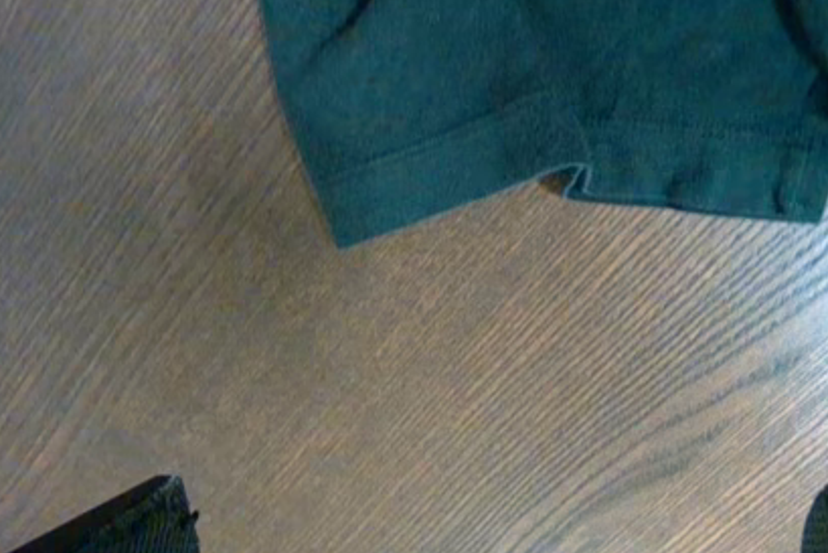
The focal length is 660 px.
- whats the distance gripper tips -> the dark teal garment at (713, 59)
I need it in millimetres. Roughly is fine.
- 155 millimetres
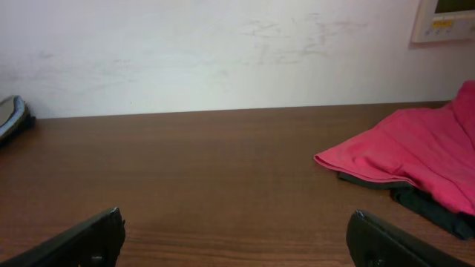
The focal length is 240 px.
- whats the distance gripper tips -> the cloth at (414, 150)
I need it in millimetres. Roughly is fine.
- 395 millimetres
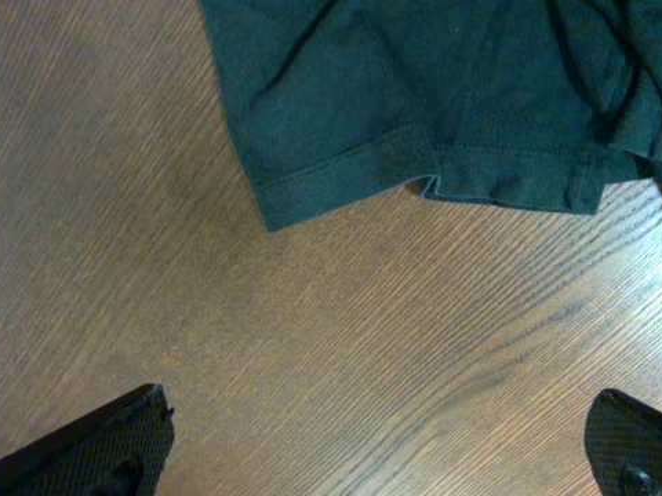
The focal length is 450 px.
- whats the distance gripper tips -> the dark teal garment at (509, 102)
I need it in millimetres. Roughly is fine.
- 154 millimetres
